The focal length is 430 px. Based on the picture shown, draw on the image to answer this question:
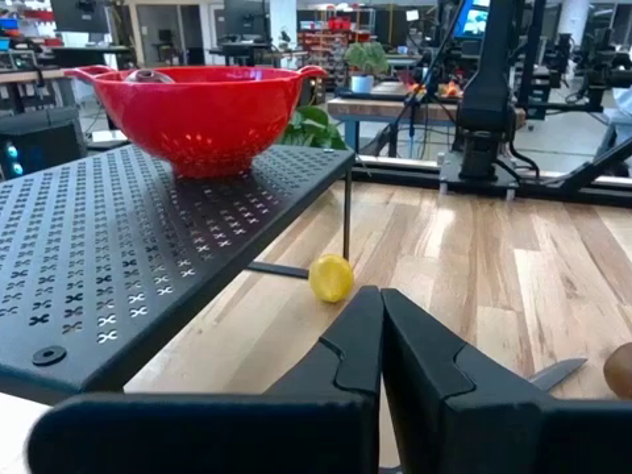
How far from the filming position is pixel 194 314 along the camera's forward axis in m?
0.178

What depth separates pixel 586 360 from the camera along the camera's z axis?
32.4 cm

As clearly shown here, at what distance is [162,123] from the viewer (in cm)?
28.6

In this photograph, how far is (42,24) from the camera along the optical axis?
3.223 meters

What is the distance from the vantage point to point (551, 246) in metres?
0.506

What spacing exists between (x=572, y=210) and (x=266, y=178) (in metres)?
0.514

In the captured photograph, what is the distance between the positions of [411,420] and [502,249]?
47.5cm

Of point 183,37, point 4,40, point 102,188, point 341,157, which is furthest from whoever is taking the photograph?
point 183,37

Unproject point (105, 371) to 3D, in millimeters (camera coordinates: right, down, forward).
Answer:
(-66, 43, 138)

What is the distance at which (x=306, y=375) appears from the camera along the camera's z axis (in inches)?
2.46

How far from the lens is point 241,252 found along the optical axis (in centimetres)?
21.1

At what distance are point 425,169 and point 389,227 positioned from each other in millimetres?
268

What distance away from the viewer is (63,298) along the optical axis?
0.174m

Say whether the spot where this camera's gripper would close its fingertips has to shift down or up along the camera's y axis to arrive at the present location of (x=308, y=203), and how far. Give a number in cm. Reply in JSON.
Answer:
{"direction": "up", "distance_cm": 4.3}

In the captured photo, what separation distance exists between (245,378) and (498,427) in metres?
0.299

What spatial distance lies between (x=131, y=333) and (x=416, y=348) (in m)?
0.117

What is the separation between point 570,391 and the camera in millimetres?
297

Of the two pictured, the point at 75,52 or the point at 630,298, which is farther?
the point at 75,52

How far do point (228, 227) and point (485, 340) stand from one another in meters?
0.240

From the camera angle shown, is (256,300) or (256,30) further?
(256,30)

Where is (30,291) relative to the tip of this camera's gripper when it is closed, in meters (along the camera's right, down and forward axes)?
(-0.132, 0.002, 0.070)

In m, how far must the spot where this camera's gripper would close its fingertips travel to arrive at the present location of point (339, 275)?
0.286

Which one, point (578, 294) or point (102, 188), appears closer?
point (102, 188)

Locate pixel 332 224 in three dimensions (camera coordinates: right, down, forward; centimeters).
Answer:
(2.3, -1.6, 56.3)

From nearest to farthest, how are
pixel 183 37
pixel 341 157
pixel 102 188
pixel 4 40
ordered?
pixel 102 188 → pixel 341 157 → pixel 4 40 → pixel 183 37

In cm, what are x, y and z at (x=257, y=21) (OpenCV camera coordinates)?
(-51.2, -190.4, 380.8)

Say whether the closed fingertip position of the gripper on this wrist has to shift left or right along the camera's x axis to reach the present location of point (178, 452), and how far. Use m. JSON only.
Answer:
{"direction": "left", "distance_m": 0.028}
